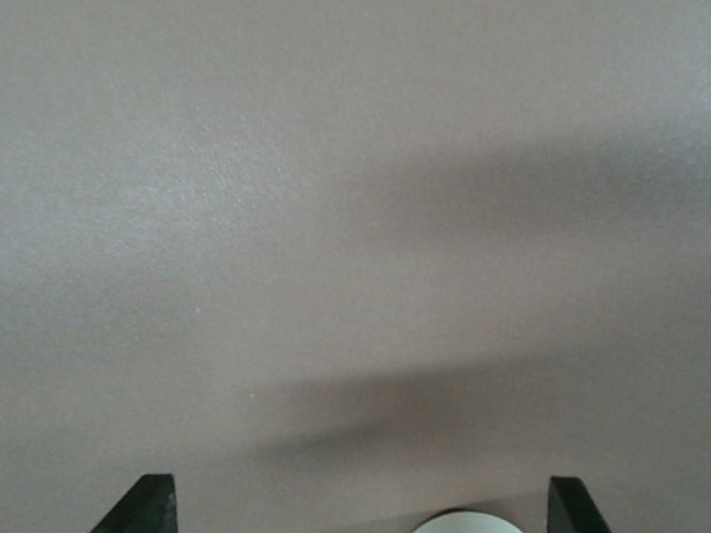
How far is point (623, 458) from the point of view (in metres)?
0.22

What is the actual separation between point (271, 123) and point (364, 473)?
13.0cm

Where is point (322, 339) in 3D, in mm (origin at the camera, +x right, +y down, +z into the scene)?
(-12, 26, 227)

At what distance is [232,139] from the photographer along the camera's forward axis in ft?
0.73

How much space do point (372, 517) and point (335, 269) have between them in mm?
94

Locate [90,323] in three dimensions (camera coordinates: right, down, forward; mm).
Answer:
(-94, 20, 233)

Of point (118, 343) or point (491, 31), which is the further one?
point (118, 343)

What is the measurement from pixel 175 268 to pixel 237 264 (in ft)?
0.07

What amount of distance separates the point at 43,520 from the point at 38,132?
0.14m

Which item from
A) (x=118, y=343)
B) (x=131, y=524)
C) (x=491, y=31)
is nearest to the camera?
(x=131, y=524)

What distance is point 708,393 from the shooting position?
0.719ft

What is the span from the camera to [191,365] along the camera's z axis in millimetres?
232

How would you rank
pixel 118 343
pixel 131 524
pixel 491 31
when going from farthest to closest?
pixel 118 343 → pixel 491 31 → pixel 131 524

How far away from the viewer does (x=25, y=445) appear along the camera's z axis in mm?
240

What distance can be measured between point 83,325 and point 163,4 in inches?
4.54

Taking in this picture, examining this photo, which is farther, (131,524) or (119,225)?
(119,225)

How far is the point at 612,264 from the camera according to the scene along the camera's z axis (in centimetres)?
21.6

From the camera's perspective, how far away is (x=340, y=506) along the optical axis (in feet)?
0.77

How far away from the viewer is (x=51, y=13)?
0.725ft

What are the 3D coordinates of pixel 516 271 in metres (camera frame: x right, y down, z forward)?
(0.057, 0.002, 0.219)

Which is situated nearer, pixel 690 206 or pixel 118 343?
pixel 690 206

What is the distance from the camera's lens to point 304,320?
227 millimetres

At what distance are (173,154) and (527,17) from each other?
12.9cm
